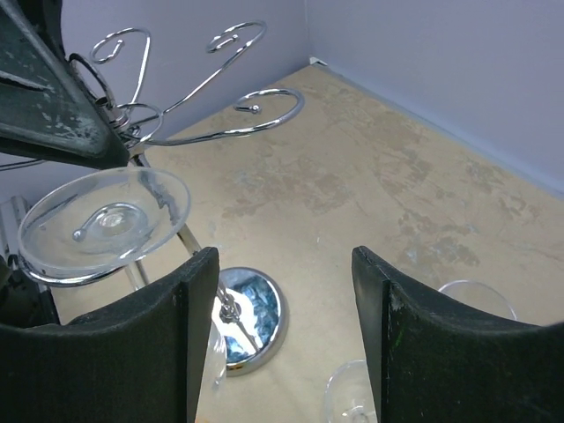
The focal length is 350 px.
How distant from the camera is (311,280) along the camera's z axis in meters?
0.494

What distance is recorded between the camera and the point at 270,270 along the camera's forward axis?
1.678 feet

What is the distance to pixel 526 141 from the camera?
556 mm

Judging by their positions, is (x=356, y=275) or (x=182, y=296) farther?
(x=356, y=275)

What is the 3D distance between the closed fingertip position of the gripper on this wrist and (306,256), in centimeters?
37.4

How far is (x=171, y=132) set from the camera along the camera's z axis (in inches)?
30.78

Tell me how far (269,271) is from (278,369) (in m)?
0.139

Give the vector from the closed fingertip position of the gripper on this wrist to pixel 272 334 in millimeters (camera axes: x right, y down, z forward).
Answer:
(-18, 133, 285)

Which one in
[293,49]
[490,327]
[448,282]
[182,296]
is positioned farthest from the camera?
[293,49]

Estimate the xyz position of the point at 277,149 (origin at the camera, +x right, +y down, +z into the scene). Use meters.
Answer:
(-0.021, -0.131, 0.680)

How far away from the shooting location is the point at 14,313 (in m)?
0.468

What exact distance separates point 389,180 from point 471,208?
0.136 metres

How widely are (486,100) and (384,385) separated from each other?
61.6 cm

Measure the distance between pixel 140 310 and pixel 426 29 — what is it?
0.680 m

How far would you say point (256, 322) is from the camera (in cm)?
44.4

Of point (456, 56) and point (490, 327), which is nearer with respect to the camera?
point (490, 327)

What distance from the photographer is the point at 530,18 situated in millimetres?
464

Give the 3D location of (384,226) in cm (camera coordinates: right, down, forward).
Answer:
(15.0, 1.5, 53.6)

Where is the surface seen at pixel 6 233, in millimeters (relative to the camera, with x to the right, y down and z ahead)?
(-514, 31, 624)

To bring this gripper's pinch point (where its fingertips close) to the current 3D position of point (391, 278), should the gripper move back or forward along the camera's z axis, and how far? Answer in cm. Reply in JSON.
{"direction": "back", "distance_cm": 4.6}

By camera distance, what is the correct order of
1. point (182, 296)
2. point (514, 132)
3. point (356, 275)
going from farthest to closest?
point (514, 132) → point (356, 275) → point (182, 296)

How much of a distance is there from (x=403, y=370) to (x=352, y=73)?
82.7cm

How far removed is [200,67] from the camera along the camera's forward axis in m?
0.740

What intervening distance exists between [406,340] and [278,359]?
0.383 metres

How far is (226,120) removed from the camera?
2.505 feet

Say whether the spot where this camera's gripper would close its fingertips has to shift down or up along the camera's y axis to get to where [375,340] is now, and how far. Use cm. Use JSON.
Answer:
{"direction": "down", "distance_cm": 2.4}

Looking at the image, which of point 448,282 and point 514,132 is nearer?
point 448,282
